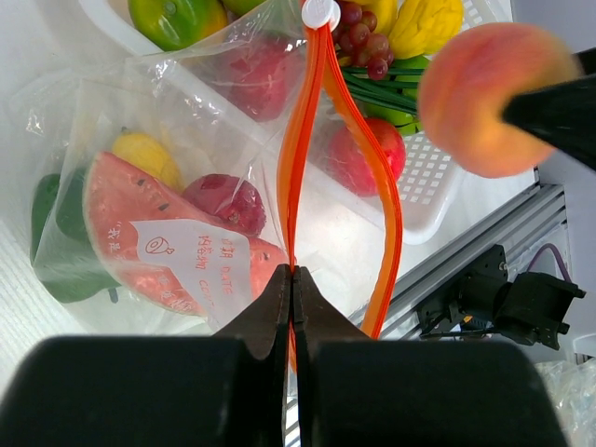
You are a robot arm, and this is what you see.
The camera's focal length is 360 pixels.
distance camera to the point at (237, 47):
268 mm.
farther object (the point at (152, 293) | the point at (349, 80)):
The point at (349, 80).
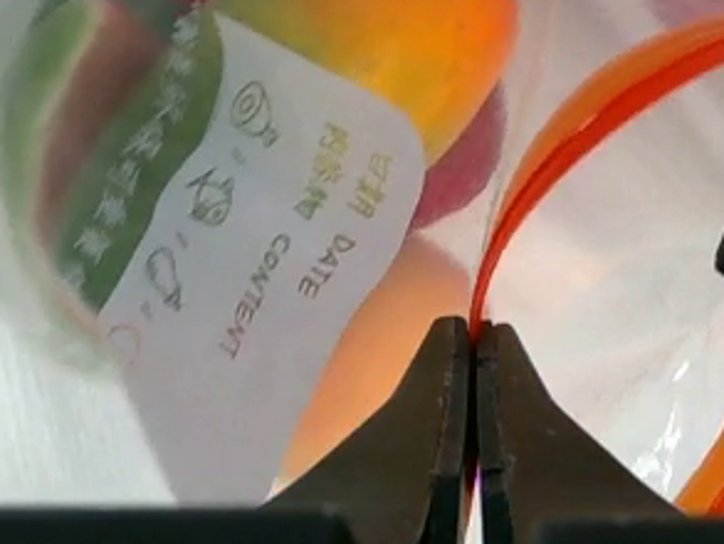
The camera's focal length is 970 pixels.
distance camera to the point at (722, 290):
457 mm.
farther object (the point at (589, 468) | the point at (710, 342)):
The point at (710, 342).
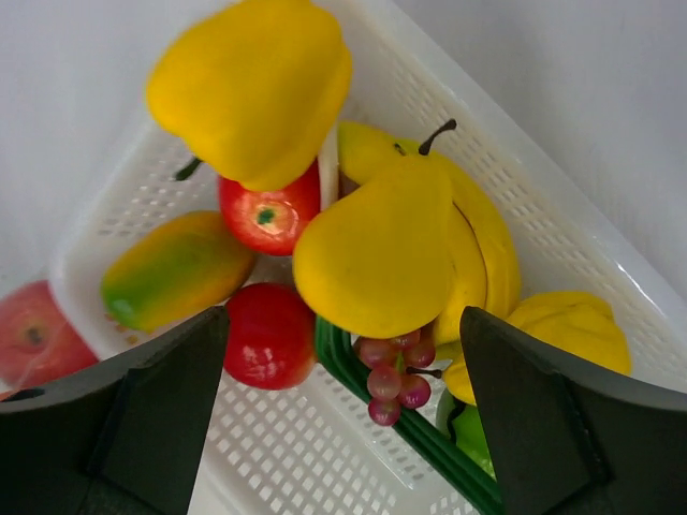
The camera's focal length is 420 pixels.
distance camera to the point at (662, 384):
211 mm.
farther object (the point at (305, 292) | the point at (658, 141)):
The point at (658, 141).
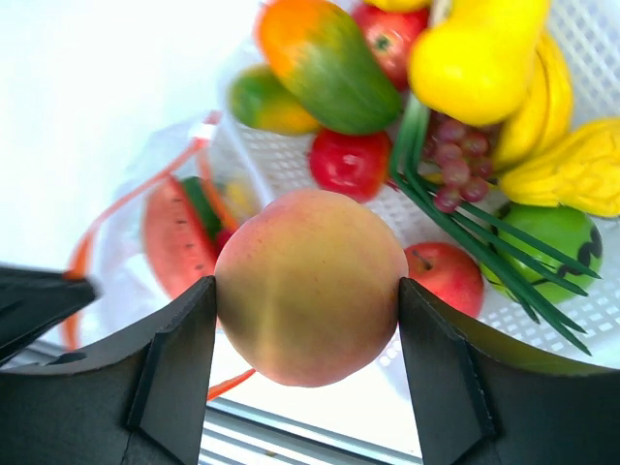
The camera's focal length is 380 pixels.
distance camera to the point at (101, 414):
62 mm.
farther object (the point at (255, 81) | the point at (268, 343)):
The point at (255, 81).
